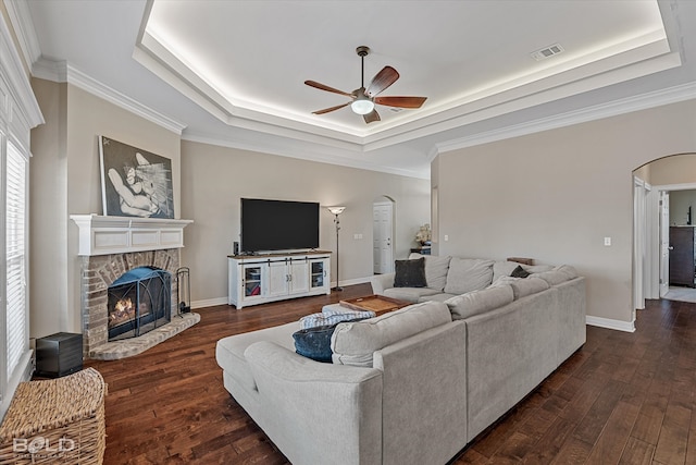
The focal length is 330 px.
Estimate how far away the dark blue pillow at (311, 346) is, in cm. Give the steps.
Edge pixels: (292, 336), (332, 336)
True span ≈ 21.7 cm
Span in pixels = 332 − 292 = 40 px
Distance from the camera = focal length × true span / span in pixels = 330 × 21.7 / 40 = 179.0 cm
